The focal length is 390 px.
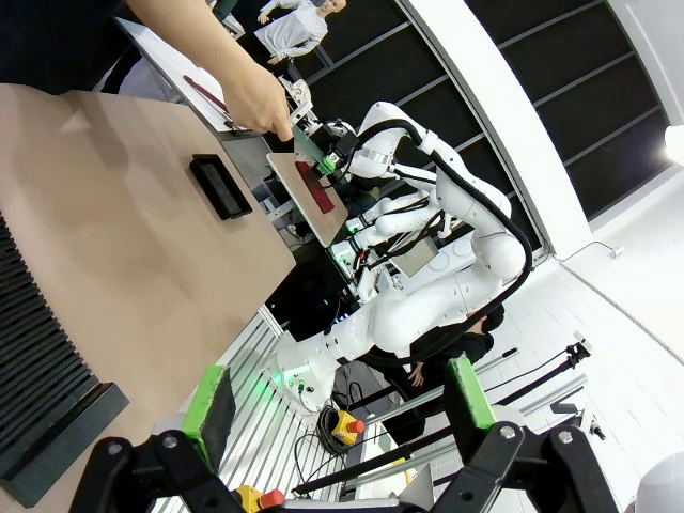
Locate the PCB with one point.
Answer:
(308,144)

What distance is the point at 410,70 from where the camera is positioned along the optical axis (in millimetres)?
4308

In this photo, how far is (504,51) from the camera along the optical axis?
12.939 ft

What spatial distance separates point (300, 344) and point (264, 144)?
4.339 meters

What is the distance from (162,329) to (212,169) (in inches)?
21.27

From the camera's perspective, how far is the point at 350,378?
3033 mm

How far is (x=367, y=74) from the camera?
14.444ft

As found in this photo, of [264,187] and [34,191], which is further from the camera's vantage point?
[264,187]

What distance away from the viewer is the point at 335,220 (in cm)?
253.6

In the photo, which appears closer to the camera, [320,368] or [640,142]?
[320,368]

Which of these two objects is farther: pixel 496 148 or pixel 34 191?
pixel 496 148

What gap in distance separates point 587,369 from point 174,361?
319.8cm

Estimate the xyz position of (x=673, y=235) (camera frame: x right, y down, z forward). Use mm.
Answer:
(3610, -290, 3085)

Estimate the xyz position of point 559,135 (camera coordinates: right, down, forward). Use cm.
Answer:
(275.9, -161.0, 419.1)

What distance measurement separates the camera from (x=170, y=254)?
25.62 inches

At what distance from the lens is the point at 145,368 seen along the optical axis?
0.468 metres

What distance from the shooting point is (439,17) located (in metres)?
3.852

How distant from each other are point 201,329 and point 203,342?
24mm
